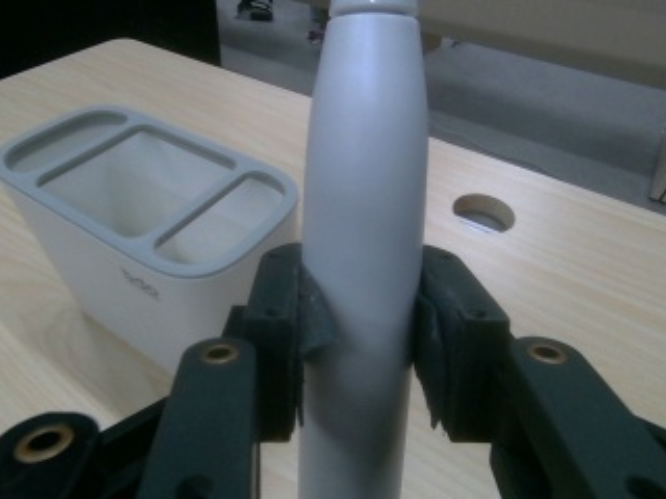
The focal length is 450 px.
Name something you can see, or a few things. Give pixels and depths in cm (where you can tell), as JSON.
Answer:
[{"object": "toothbrush handle", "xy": [363, 258], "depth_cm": 8.6}, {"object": "holder", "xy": [146, 223]}]

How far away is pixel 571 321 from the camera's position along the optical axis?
1.000 ft

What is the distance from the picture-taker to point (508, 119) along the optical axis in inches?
72.30

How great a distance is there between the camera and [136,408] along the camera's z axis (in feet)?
0.799

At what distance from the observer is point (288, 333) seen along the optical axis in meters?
0.073

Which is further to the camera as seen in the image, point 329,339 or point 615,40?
point 615,40

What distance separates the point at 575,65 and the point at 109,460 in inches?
66.43

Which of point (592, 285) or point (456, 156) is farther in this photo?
point (456, 156)

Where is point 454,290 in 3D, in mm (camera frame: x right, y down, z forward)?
(22, 8, 85)

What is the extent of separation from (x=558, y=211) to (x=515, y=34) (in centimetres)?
130.8

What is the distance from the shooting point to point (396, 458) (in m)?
0.102

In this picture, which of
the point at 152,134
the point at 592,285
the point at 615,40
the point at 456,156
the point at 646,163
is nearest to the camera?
the point at 152,134

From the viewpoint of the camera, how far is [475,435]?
80 millimetres

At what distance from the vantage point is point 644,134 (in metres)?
1.807

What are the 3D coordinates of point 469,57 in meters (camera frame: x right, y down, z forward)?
(0.664, -0.941, 2.231)

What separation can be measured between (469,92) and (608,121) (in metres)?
0.561

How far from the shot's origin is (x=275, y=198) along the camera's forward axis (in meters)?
0.215

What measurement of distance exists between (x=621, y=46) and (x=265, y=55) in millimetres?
1497
